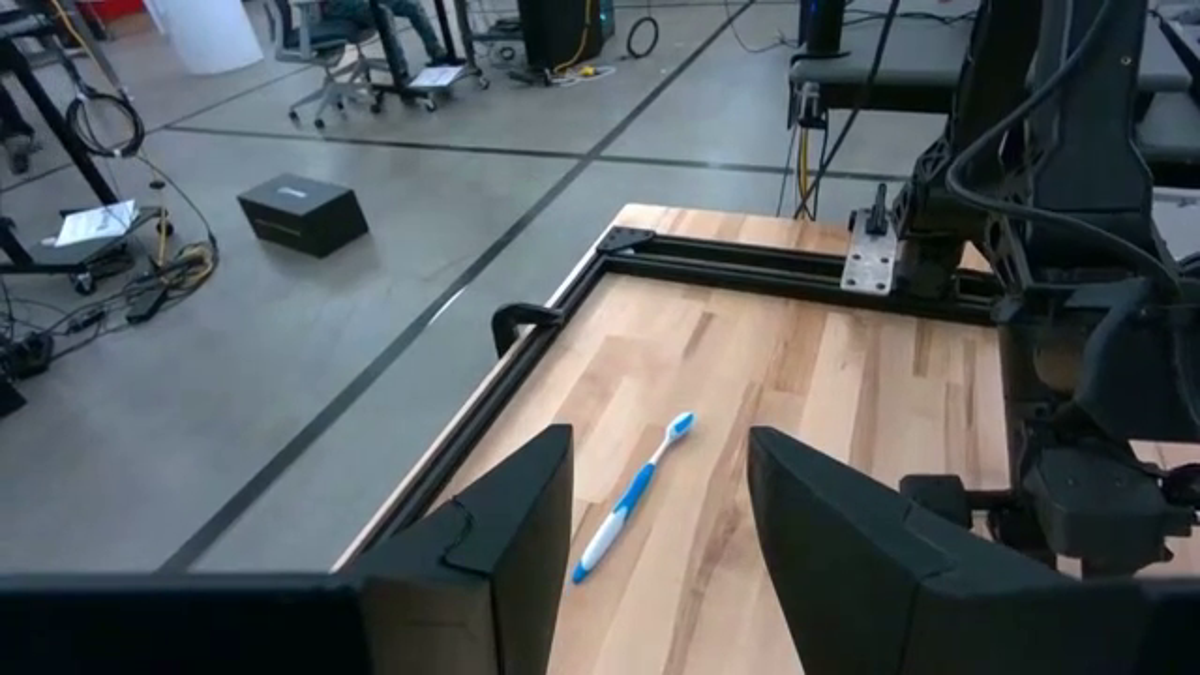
**To centre the black box located at (302,209) in the photo, should the camera be panned left or right?
1. left
2. right**
1. left

**Which side of the black box located at (302,209) would you tap to send it toward the middle of the picture, right or left?
1. left
2. right**
1. left

